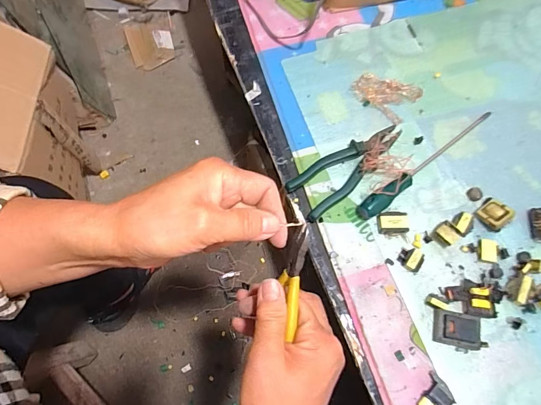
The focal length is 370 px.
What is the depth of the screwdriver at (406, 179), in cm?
55.4
